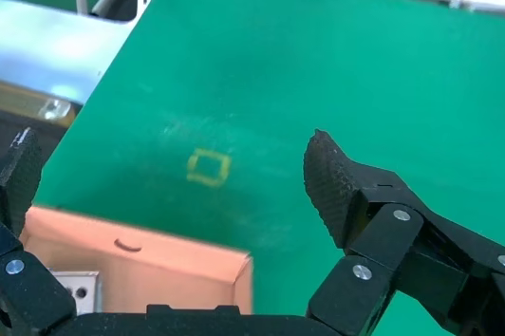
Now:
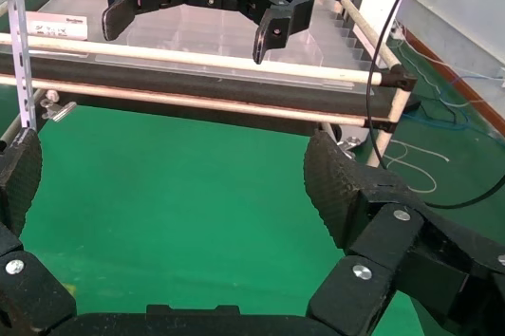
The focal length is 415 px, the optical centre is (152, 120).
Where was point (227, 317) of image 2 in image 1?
on the gripper
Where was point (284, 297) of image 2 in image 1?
out of view
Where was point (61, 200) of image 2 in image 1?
[199, 60]
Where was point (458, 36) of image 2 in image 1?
out of view
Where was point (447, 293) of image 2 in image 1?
on the gripper
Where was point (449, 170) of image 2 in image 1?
out of view
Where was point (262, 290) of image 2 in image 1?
[472, 194]
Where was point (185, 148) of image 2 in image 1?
[347, 17]
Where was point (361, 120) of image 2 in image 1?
out of view
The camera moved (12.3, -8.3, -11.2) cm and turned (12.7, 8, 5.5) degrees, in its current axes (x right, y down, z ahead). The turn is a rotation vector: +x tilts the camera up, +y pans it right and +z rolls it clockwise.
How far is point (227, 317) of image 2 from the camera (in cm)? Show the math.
In image 1: it moves with the camera, so can't triangulate
Depth ≈ 7.3 cm
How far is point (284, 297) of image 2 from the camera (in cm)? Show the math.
In image 1: out of view, so can't triangulate
Depth ≈ 51.9 cm
